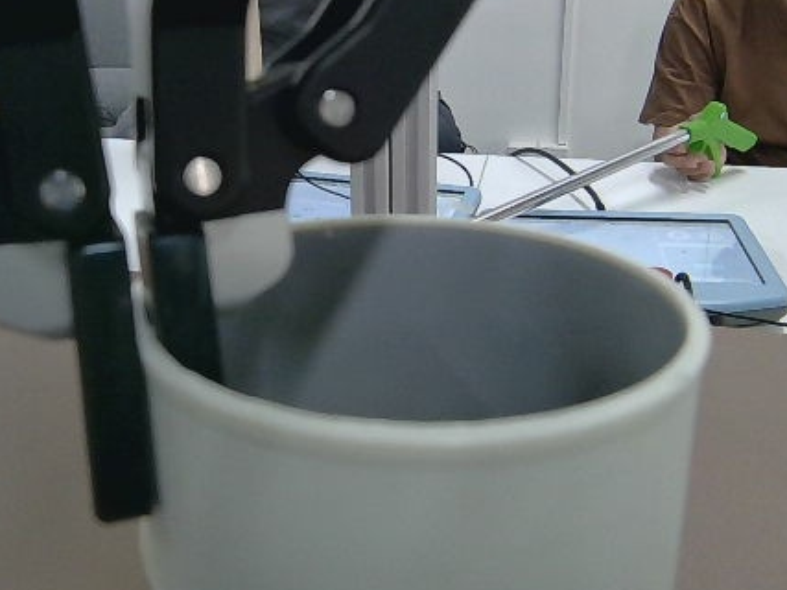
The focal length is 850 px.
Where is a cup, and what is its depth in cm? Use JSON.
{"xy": [441, 439], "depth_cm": 9.5}
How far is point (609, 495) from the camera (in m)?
0.103
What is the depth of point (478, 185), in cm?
121.7
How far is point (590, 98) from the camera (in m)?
2.477
